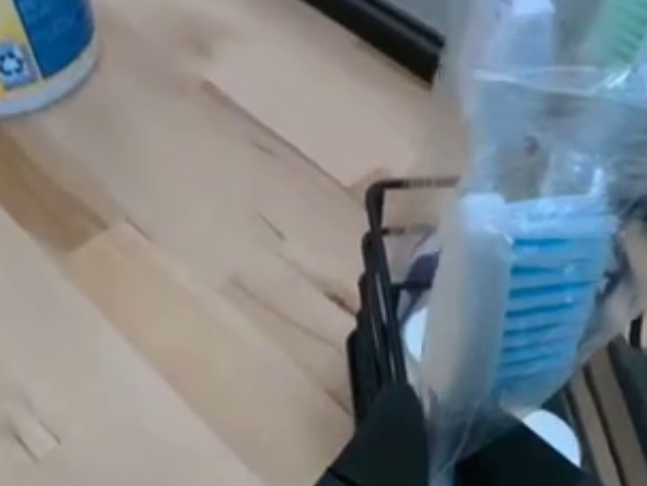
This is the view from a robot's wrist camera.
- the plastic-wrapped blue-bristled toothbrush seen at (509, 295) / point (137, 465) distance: 223 millimetres.
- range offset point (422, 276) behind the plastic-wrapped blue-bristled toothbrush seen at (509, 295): 136 millimetres.
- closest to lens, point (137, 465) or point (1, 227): Point (137, 465).
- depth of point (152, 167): 362 millimetres.
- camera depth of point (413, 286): 206 millimetres.
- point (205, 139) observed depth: 375 millimetres.
